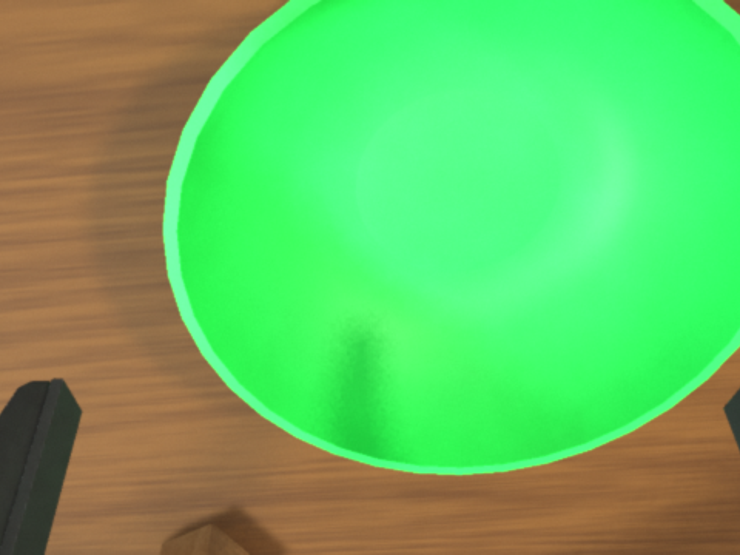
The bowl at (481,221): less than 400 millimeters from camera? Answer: yes
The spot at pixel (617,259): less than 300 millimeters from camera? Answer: yes
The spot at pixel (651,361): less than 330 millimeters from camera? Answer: yes
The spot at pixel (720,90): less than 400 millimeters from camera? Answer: yes
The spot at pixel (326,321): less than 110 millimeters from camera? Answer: no
